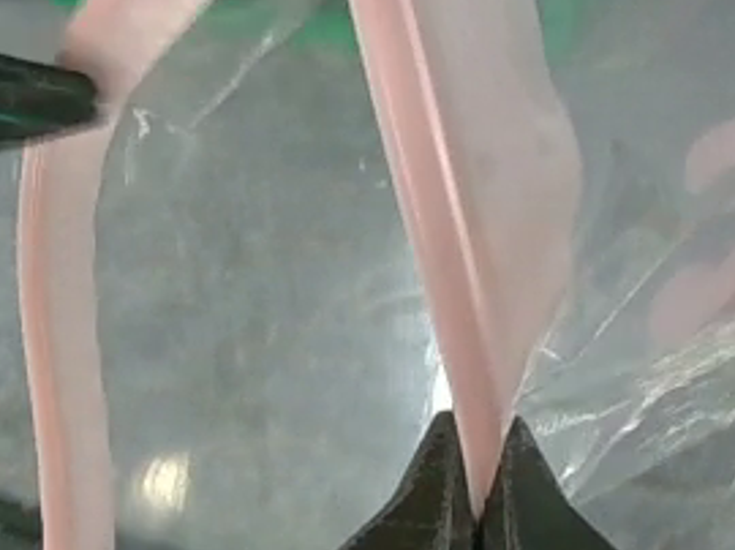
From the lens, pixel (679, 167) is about forty-one centimetres away.
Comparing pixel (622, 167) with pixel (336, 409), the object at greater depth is pixel (336, 409).
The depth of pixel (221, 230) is fifty-two centimetres.
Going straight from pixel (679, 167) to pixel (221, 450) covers twenty-six centimetres.
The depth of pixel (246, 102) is fifty-one centimetres.
